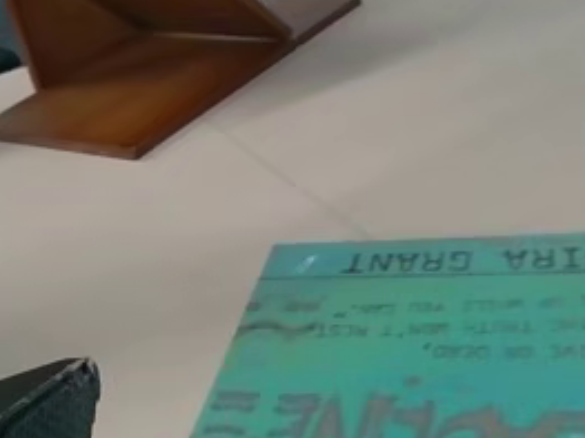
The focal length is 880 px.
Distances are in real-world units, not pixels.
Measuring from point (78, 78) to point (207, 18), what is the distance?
11.8cm

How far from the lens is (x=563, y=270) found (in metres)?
0.326

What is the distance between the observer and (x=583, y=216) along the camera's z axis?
41.3 cm

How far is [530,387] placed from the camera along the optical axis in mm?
276

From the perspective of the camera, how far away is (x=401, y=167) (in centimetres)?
49.2

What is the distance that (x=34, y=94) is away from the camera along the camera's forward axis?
2.342 ft

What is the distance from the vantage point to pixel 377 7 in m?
0.750

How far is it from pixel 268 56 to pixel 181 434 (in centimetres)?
39.6

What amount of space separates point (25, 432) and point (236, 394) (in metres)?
0.227

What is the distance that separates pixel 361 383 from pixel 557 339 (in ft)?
0.222

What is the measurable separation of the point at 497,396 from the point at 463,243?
92mm

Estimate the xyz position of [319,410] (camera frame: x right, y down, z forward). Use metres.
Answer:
(0.009, 0.064, 0.288)

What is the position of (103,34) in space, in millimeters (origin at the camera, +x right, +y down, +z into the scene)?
(-161, -157, 763)

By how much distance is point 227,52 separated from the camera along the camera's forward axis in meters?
0.704

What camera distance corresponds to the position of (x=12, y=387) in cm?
8.8

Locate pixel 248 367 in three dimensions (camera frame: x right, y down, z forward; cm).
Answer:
(-1.6, 5.4, 31.4)

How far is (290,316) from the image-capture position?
336mm
